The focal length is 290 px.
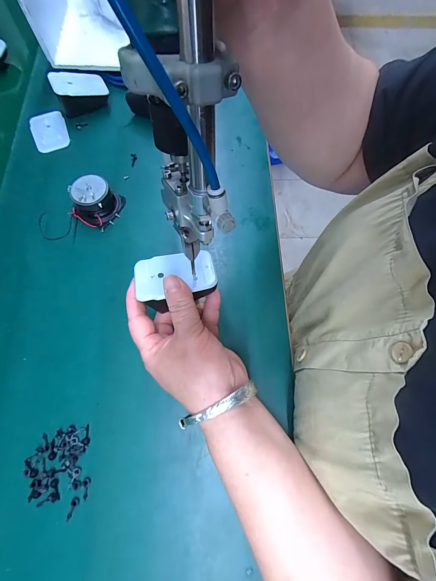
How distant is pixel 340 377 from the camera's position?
8.33 inches

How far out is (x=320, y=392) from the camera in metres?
0.216

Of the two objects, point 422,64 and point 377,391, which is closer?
point 377,391

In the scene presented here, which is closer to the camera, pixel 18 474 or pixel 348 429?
pixel 348 429

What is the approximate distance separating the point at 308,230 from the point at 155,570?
115.4 centimetres

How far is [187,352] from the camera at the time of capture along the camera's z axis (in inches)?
8.19

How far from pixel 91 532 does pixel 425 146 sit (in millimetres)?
403

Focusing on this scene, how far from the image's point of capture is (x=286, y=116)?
7.88 inches

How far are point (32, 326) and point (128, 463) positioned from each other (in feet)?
0.576

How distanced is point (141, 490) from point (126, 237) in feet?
0.876

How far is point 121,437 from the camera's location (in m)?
0.277

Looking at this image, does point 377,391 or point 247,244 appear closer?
point 377,391

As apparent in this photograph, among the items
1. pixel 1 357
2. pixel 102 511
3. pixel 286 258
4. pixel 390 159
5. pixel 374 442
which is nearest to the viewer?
pixel 374 442

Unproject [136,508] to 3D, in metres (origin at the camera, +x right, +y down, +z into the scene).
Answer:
(-0.072, 0.194, 0.256)

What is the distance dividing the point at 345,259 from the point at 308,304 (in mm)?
58

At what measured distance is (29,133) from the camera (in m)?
0.400

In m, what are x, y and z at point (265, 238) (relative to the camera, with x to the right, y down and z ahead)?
(0.059, -0.064, 0.356)

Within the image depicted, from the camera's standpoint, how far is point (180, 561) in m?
0.245

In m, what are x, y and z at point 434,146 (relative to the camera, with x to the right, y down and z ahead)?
(0.145, -0.097, 0.193)

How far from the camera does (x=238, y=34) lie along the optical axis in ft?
0.477

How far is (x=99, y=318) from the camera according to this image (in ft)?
1.047

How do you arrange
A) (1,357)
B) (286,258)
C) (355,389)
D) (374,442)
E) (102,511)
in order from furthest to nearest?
(286,258)
(1,357)
(102,511)
(355,389)
(374,442)

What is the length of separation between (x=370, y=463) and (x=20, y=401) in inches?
12.11
